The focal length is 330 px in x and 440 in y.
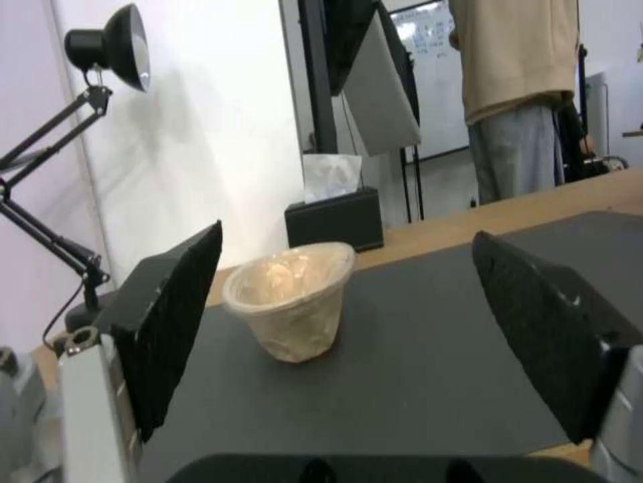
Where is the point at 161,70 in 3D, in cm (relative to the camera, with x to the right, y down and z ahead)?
(-39.5, -31.6, 80.0)

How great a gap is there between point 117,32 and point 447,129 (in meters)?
2.634

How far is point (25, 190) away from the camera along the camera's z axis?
0.782 meters

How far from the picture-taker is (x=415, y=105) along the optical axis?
1.847 metres

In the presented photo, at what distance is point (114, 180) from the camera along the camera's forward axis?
0.828 meters

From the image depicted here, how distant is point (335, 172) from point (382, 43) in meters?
1.192

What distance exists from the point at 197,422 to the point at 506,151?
1.236 m

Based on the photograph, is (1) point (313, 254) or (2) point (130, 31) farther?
(2) point (130, 31)

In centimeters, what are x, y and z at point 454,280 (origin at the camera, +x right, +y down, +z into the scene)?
(18.1, 4.0, 44.3)

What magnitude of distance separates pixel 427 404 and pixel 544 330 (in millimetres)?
179

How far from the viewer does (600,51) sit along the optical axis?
2921mm

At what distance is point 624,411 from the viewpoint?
0.071 metres

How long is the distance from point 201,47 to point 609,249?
2.779ft

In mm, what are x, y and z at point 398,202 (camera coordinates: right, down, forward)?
(720, -267, 3064)

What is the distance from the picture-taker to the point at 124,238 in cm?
84.3

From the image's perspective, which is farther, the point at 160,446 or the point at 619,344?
the point at 160,446

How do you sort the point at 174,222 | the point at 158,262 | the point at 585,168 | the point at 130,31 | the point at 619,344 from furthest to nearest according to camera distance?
1. the point at 585,168
2. the point at 174,222
3. the point at 130,31
4. the point at 158,262
5. the point at 619,344

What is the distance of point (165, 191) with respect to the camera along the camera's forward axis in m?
0.832

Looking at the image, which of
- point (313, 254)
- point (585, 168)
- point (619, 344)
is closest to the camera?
point (619, 344)

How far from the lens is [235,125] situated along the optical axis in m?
0.815

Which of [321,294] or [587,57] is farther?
[587,57]

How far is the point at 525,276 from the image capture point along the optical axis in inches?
3.87

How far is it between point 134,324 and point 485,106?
4.309ft
